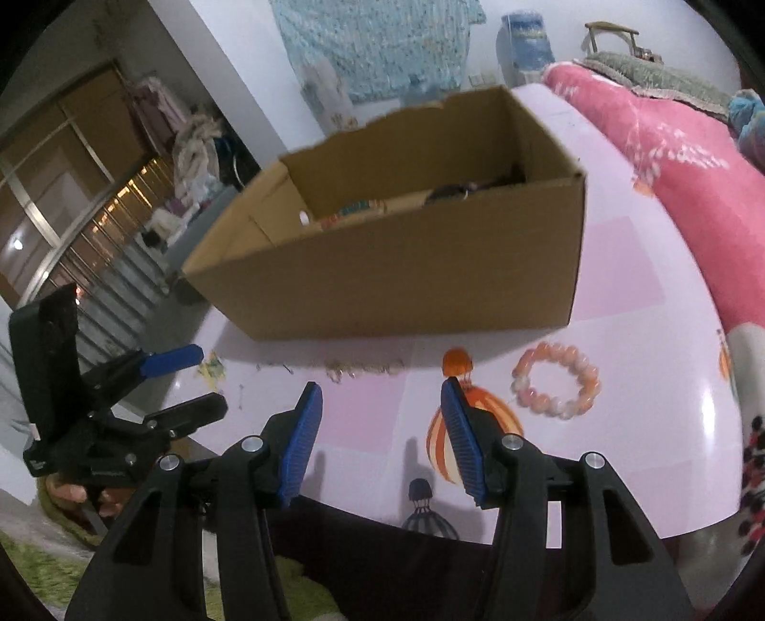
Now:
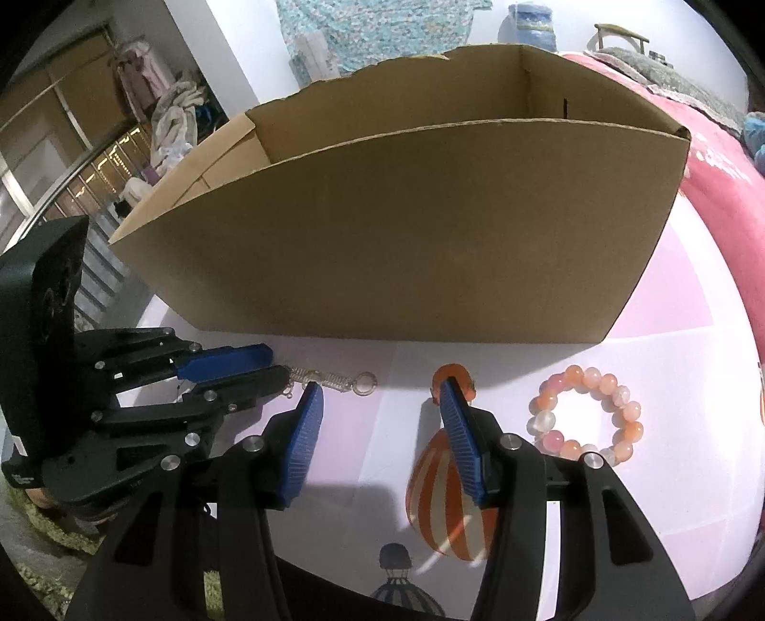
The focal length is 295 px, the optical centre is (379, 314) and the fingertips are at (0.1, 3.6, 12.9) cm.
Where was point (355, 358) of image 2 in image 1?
[385, 351]
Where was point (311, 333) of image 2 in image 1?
[350, 335]
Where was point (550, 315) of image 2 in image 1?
[521, 311]
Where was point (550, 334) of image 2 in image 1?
[523, 323]
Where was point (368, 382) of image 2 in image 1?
[397, 365]
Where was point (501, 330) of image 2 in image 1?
[487, 324]
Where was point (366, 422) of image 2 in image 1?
[396, 394]
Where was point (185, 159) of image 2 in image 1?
[224, 199]
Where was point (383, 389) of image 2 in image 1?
[408, 369]
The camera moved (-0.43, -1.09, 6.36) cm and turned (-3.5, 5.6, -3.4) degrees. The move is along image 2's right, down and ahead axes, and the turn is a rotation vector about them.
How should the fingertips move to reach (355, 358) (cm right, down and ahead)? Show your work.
Match in image 1: (385, 351)
Lens distortion: small
Corrected for the turn = (385, 351) rotated by (3.5, -5.6, 3.4) degrees = (355, 332)
Parallax in y = 332 - 358 = -26 px
Pixels from centre = 332 - 314 = 18 px
Depth = (focal length * move down - pixels from centre * move ahead) / parallax = (295 * (-1.09) - 18 * 6.36) / (-26) = (-321.55 - 114.48) / (-26) = -436.03 / (-26) = 16.8 cm
Right of the camera = (x - centre x) * depth / focal length = (355 - 379) * 16.8 / 295 = -1.4 cm
Down from the camera = (y - centre y) * depth / focal length = (358 - 314) * 16.8 / 295 = 2.5 cm
Offset = (right, down, depth) - fingertips = (-1.4, 2.5, 16.8) - (0.1, 3.6, 12.9) = (-1.5, -1.1, 3.9) cm
Between the fingers? no
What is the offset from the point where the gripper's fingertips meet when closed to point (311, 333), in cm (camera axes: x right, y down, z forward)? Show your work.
Match in image 1: (350, 335)
Lens distortion: small
Corrected for the turn = (350, 335) rotated by (3.5, -5.6, 3.4) degrees = (320, 314)
Parallax in y = 314 - 333 = -19 px
Pixels from centre = 314 - 314 = 0 px
Depth = (focal length * move down - pixels from centre * move ahead) / parallax = (295 * (-1.09) - 0 * 6.36) / (-19) = (-321.55 - 0) / (-19) = -321.55 / (-19) = 16.9 cm
Right of the camera = (x - centre x) * depth / focal length = (311 - 379) * 16.9 / 295 = -3.9 cm
Down from the camera = (y - centre y) * depth / focal length = (333 - 314) * 16.9 / 295 = 1.1 cm
Offset = (right, down, depth) - fingertips = (-3.9, 1.1, 16.9) - (0.1, 3.6, 12.9) = (-4.0, -2.5, 4.0) cm
Between the fingers? no
